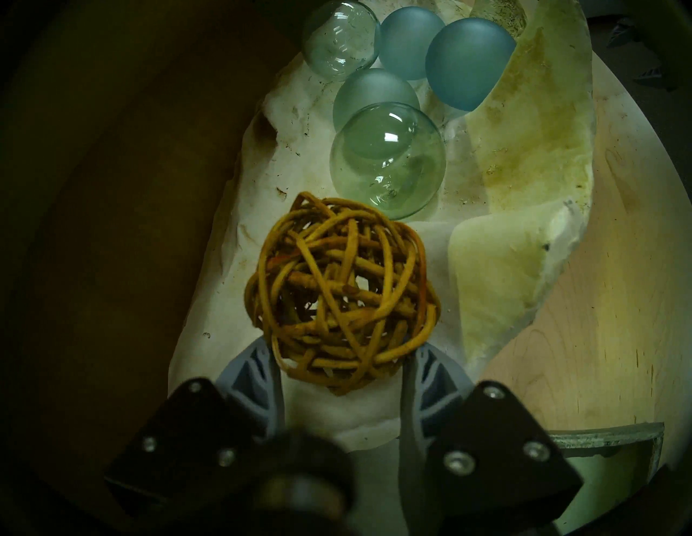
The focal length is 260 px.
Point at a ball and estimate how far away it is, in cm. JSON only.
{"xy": [343, 294], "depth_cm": 9.0}
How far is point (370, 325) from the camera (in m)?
0.09
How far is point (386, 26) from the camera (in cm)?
27.6
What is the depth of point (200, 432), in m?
0.06
